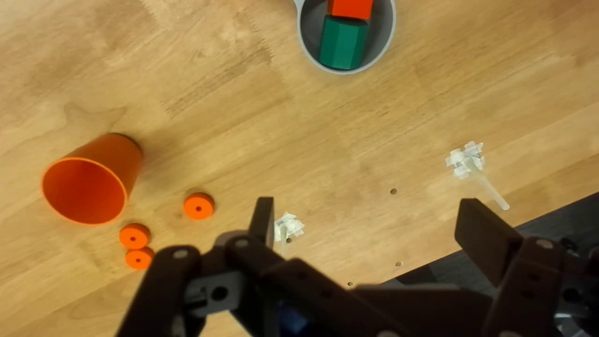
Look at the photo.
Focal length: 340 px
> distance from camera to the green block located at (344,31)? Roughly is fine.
29 cm from the camera.
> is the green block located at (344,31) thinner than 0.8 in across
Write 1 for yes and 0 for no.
0
